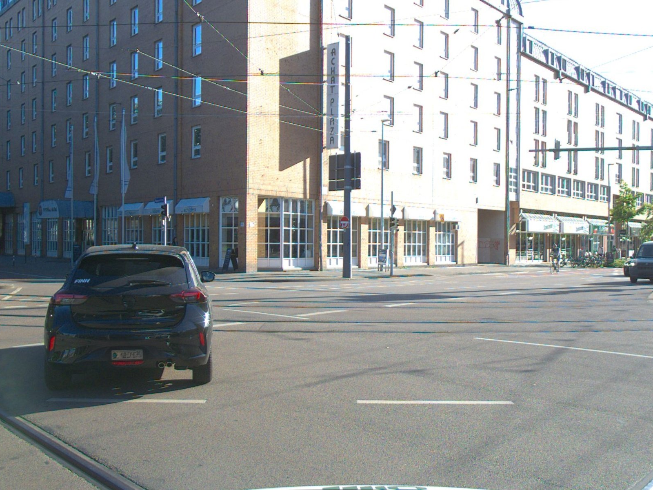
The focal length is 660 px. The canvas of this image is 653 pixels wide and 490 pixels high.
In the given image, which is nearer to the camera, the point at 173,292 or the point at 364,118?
the point at 173,292

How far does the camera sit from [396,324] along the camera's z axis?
12.4 meters

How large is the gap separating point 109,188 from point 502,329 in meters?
39.5

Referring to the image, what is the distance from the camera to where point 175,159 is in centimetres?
3906

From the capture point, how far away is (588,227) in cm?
6764

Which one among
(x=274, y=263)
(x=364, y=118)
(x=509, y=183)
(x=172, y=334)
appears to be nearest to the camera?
(x=172, y=334)

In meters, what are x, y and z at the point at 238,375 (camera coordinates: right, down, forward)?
(-1.04, 1.45, 7.76)

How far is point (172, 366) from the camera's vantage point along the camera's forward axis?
6583 mm

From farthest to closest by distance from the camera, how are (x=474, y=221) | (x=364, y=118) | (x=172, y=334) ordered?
1. (x=474, y=221)
2. (x=364, y=118)
3. (x=172, y=334)

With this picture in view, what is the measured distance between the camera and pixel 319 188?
124ft

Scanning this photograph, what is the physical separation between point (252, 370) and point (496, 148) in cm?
4918

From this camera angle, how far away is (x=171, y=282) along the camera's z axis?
6.61 meters

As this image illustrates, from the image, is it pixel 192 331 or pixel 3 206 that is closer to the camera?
pixel 192 331

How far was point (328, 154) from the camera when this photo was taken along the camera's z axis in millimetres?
38151

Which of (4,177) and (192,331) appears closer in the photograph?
(192,331)

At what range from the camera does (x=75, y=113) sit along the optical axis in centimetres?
5112

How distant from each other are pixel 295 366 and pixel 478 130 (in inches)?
1813

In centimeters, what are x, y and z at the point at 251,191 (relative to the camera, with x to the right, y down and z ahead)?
(-385, -260, 3386)

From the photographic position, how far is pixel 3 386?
7.38 m

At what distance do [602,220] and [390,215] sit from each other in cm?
3889

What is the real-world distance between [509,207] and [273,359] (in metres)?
50.9

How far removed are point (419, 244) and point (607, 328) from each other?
35.1 m

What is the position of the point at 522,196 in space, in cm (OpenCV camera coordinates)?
(1711, -404, 5722)
